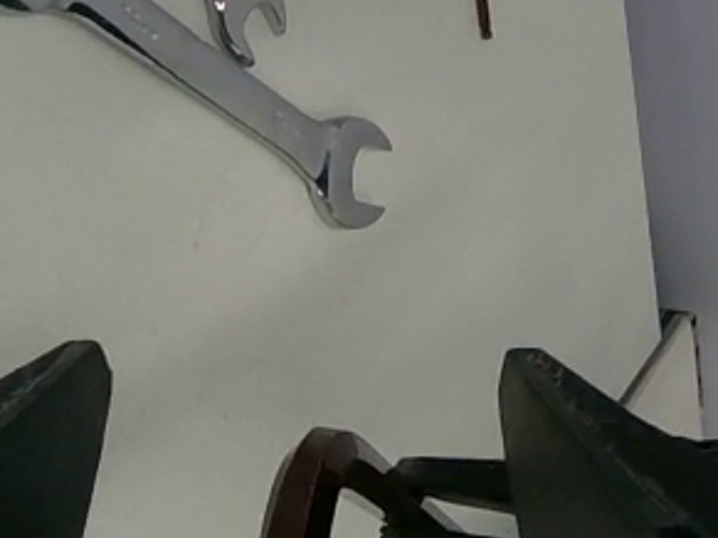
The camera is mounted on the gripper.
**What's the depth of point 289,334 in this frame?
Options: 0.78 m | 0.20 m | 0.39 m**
0.39 m

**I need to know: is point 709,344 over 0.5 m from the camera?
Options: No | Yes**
Yes

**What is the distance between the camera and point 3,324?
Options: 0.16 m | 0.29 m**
0.29 m

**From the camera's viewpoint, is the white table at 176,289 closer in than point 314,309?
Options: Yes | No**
Yes

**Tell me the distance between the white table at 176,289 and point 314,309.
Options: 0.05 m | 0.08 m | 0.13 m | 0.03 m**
0.08 m

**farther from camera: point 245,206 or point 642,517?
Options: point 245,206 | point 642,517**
point 245,206

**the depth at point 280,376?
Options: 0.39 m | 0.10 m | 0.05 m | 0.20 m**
0.39 m

